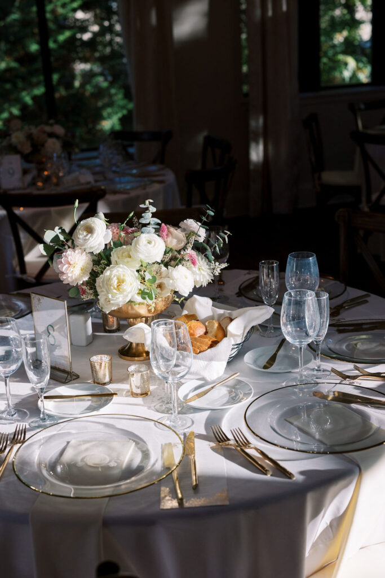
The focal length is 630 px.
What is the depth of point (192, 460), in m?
1.074
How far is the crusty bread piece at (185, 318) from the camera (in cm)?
150.6
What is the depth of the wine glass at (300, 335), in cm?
126.3
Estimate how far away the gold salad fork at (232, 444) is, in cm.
110.6
